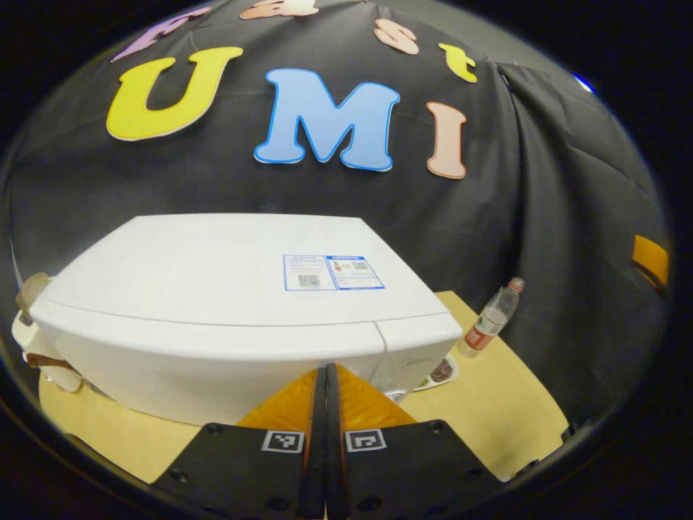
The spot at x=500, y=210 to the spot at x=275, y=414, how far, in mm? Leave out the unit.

950

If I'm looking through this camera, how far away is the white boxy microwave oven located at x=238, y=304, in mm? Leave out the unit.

153

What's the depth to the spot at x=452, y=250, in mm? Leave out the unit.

734

